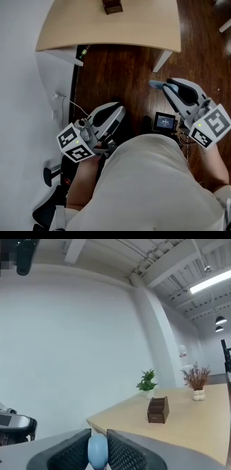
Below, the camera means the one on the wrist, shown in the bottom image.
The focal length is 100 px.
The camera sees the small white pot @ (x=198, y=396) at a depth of 0.621 m.
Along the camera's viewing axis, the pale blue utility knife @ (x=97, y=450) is 0.068 m out.
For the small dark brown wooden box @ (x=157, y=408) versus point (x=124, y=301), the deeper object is point (x=124, y=301).
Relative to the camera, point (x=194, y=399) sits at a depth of 0.643 m.
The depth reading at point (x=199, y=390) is 0.631 m.
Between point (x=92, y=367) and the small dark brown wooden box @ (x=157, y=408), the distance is 0.700 m.
